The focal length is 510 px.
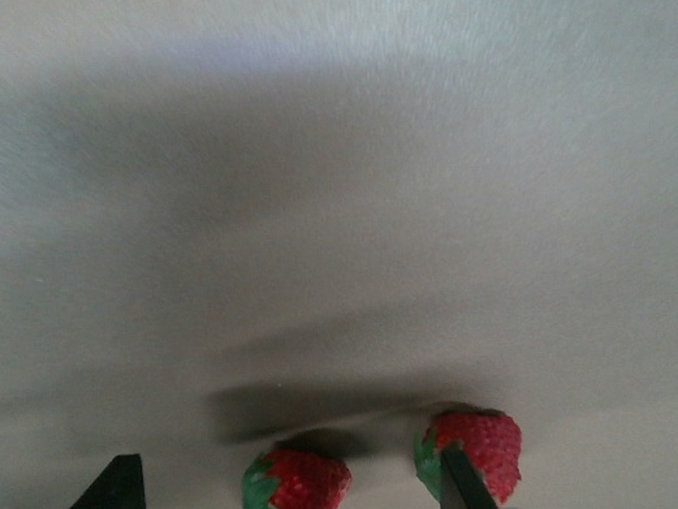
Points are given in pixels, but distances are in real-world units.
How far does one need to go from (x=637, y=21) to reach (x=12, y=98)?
162 millimetres

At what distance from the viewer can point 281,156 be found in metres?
0.139

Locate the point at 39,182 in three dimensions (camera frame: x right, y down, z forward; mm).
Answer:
(-83, -20, 137)

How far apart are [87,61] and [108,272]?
58mm

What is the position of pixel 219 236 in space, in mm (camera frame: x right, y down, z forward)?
(-35, -5, 145)

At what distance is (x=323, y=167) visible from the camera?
14.0 centimetres

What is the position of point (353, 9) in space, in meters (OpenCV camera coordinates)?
(0.004, -0.061, 0.128)

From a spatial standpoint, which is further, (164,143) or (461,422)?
(461,422)

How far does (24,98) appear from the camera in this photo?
13.0cm

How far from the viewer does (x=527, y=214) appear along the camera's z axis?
148mm

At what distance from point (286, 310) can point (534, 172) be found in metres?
0.082

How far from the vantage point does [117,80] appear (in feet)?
0.427

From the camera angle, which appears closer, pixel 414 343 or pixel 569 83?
pixel 569 83

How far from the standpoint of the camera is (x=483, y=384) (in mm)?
166

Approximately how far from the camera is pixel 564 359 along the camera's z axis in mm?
165

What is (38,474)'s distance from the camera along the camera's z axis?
6.67 inches

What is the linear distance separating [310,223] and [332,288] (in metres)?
0.021

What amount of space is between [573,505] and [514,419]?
4.9 cm

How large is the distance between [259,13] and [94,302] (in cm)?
9.5

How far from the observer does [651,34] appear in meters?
0.133

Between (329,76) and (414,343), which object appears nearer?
(329,76)
